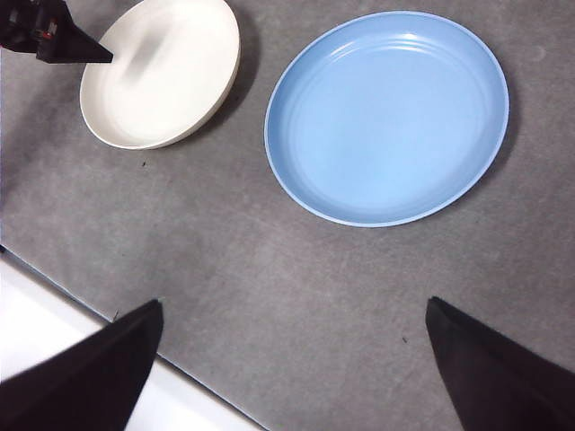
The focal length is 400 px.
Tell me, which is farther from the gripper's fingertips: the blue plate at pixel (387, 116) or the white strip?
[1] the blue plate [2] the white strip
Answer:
[2] the white strip
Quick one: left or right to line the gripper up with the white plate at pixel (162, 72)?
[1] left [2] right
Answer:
[1] left
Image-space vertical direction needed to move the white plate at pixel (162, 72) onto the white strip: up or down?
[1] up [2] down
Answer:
[2] down
